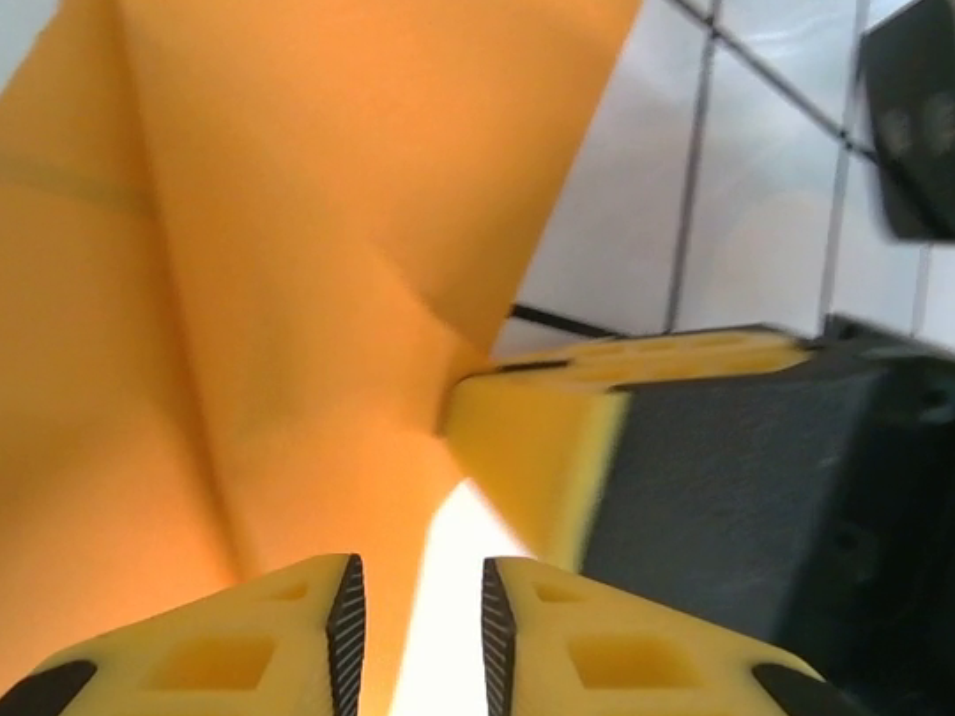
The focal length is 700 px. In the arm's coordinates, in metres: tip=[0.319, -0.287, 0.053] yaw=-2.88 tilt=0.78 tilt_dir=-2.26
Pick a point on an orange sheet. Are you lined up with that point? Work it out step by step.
Orange sheet: at (163, 338)
Spot straight below the gripper: (273, 511)
Error right in the image ≈ -0.018 m
Error up in the image ≈ 0.032 m
Image right, in the arm's axes = (cos(yaw), sin(yaw)) = (cos(-2.88), sin(-2.88)) = (-0.966, -0.259)
Image up, in the arm's axes = (-sin(yaw), cos(yaw)) = (0.259, -0.966)
Move = error right × image right + error up × image up = -0.018 × (-0.966, -0.259) + 0.032 × (0.259, -0.966) = (0.026, -0.026) m
Target = tip + move = (0.319, -0.287) + (0.026, -0.026) = (0.345, -0.313) m
Length of the move = √(0.026² + (-0.026)²) = 0.037 m
Lined up (within 0.02 m)? 0.037 ≥ 0.02, so no
